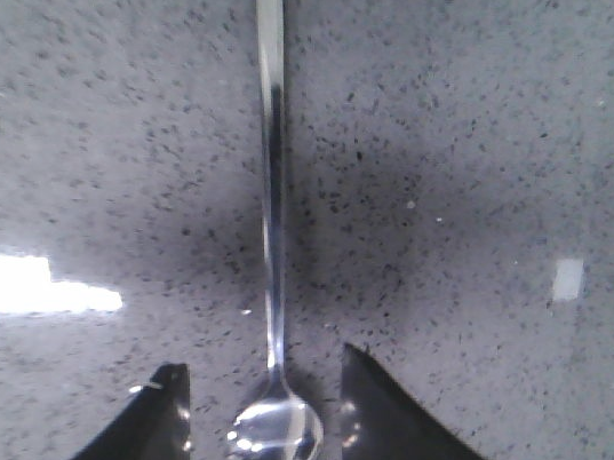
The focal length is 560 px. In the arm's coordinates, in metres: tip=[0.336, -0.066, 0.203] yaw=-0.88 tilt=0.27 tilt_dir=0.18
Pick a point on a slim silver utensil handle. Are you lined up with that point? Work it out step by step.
Slim silver utensil handle: at (270, 28)
Spot straight below the gripper: (237, 309)
Offset right in the picture ≈ 0.014 m
Offset up in the picture ≈ 0.096 m
Picture right, in the arm's axes = (cos(yaw), sin(yaw)) = (cos(-0.88), sin(-0.88)) = (0.637, -0.771)
Picture up, in the arm's axes = (-sin(yaw), cos(yaw)) = (0.771, 0.637)
Move = offset right * picture right + offset up * picture up = 0.014 * (0.637, -0.771) + 0.096 * (0.771, 0.637) = (0.083, 0.050) m
Goal = tip + move = (0.336, -0.066) + (0.083, 0.050) = (0.419, -0.016) m
Distance to move = sqrt(0.083^2 + 0.050^2) = 0.097 m
Lined up (within 0.02 m)? 0.097 >= 0.02, so no
